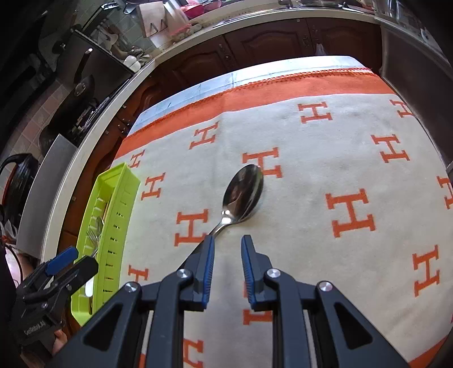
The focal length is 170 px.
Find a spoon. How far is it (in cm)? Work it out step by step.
Pixel: (243, 195)
Endpoints: (223, 196), (253, 209)
Size in pixels = √((253 - 223)² + (209 - 196)²) = 33 px
Real size ≈ 3.4 cm
Distance from the camera = focal length · real size / size in pixels = 170 · 3.4 / 33 = 17.5 cm
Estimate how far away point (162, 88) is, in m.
0.678
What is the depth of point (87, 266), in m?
0.103
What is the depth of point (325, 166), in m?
0.164
